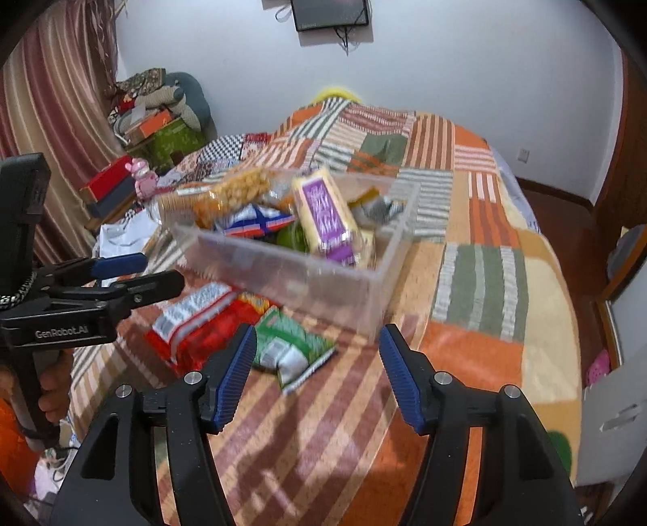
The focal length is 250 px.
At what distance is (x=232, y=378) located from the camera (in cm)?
7.9

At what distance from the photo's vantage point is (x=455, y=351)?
0.585 feet

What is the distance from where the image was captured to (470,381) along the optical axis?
0.507 ft

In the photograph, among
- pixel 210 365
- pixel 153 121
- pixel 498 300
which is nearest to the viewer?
pixel 210 365

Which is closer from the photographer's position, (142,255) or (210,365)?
(210,365)

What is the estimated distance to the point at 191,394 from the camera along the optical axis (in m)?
0.06

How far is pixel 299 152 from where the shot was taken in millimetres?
512

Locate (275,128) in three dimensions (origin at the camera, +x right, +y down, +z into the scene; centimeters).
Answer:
(-27.4, -94.0, 148.4)

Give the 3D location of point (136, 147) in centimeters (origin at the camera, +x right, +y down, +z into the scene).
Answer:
(-117.4, -79.1, 117.7)

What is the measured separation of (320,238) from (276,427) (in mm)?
150

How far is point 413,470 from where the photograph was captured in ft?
0.37

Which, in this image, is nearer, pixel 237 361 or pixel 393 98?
pixel 237 361

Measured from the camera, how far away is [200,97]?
127.0cm

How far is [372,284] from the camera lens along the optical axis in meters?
0.15

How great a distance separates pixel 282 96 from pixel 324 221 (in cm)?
151.7

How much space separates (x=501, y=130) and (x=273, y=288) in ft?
5.59

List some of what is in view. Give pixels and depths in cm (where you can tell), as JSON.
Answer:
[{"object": "bedspread", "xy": [477, 283], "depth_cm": 20.5}, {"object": "red snack pack", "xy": [198, 324], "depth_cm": 19.0}, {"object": "purple-and-yellow cracker pack", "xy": [328, 215], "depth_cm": 21.1}, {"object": "green packet", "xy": [291, 348], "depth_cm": 17.4}, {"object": "clear plastic bin", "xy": [324, 283]}]

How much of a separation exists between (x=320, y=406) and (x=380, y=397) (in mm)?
44
